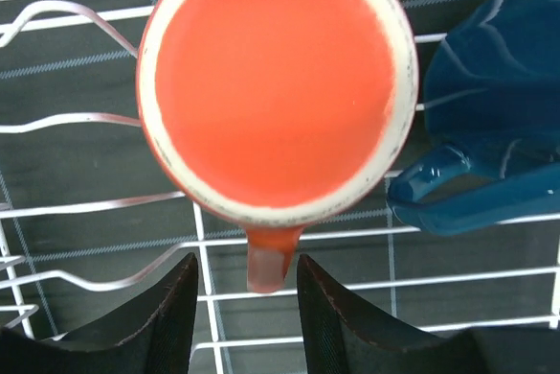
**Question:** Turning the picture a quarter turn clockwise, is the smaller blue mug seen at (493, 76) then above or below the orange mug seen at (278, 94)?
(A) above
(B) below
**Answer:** B

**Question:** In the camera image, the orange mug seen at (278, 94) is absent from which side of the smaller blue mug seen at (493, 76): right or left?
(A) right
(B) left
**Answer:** A

